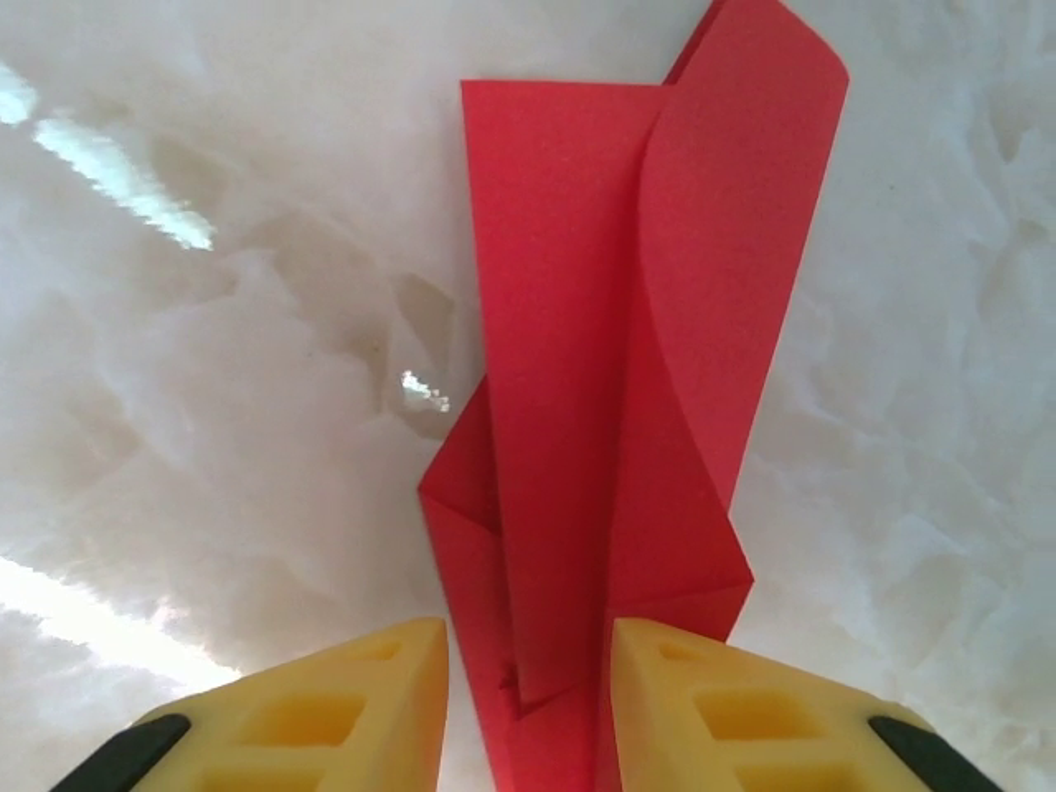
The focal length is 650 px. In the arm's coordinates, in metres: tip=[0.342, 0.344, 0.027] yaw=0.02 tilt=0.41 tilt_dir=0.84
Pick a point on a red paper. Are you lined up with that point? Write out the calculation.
Red paper: pixel (644, 213)
Going straight down, the gripper lands at: (514, 616)
Offset right in the picture ≈ 0.020 m
Offset up in the picture ≈ 0.062 m
Picture right, in the arm's axes = (cos(yaw), sin(yaw)) = (cos(0.02), sin(0.02)) = (1.000, 0.020)
Picture up, in the arm's axes = (-sin(yaw), cos(yaw)) = (-0.020, 1.000)
Move = offset right · picture right + offset up · picture up = 0.020 · (1.000, 0.020) + 0.062 · (-0.020, 1.000) = (0.019, 0.062) m
New position = tip + move = (0.342, 0.344) + (0.019, 0.062) = (0.361, 0.406) m
Length of the move = √(0.019² + 0.062²) = 0.065 m
Lined up (within 0.02 m)? 0.065 ≥ 0.02, so no
